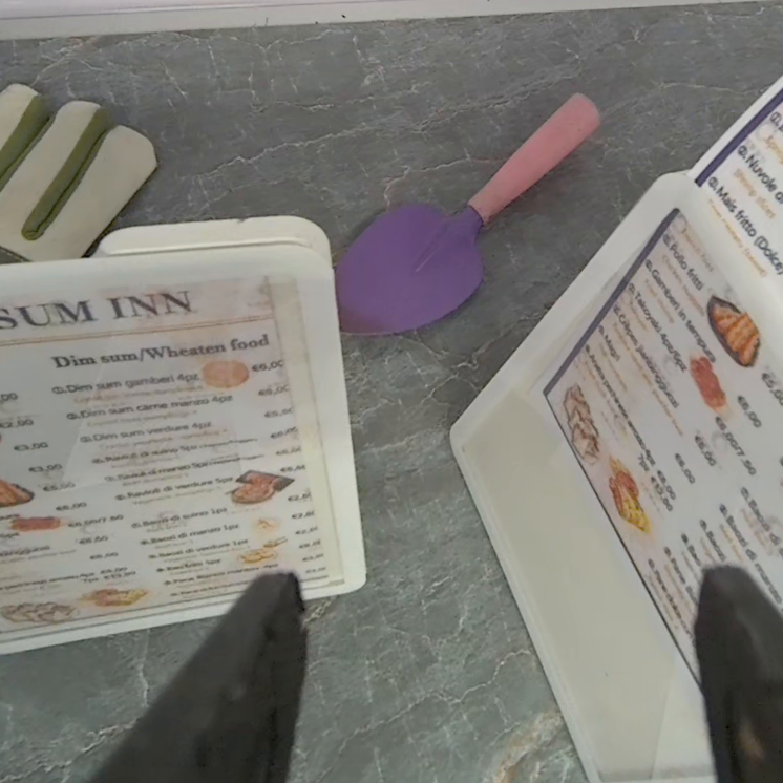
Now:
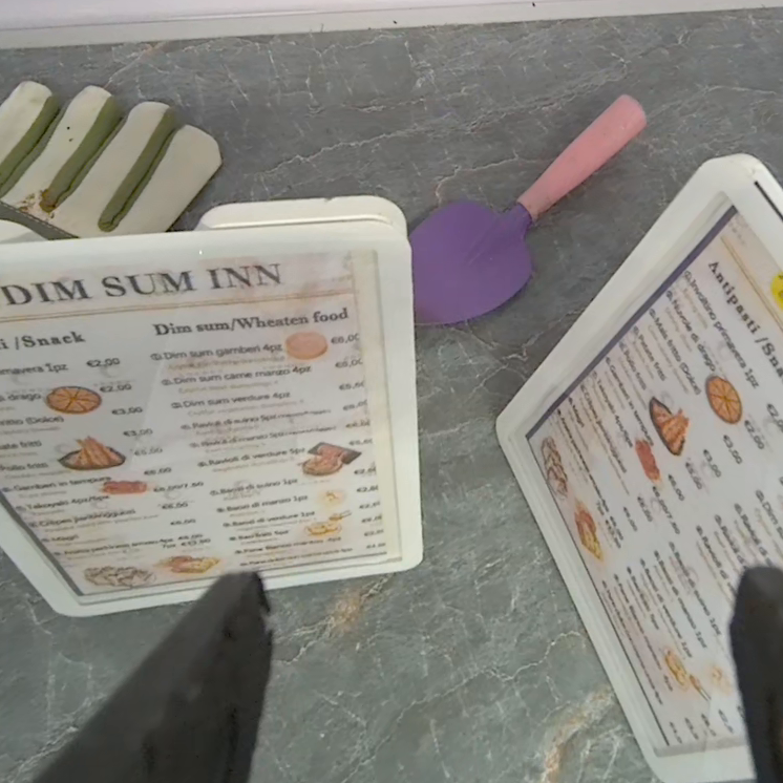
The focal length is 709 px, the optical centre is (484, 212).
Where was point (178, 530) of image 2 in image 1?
[100, 564]
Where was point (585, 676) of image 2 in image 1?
[534, 696]
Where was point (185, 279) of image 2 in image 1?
[83, 309]
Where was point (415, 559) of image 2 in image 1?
[358, 581]
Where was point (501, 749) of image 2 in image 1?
[447, 776]
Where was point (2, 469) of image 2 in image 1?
out of view
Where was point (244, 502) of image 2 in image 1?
[169, 533]
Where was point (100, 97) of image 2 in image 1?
[25, 96]
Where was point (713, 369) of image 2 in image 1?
[663, 382]
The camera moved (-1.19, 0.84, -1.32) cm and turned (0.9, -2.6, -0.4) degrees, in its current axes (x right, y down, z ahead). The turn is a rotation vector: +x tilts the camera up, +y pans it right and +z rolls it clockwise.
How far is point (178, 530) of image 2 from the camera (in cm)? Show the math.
Match in image 1: (100, 564)
Lens distortion: small, but non-square pixels can throw off triangulation
Estimated depth ≈ 29.7 cm
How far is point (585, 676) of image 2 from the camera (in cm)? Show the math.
Match in image 1: (534, 696)
Lens distortion: small, but non-square pixels can throw off triangulation
Estimated depth ≈ 34.0 cm
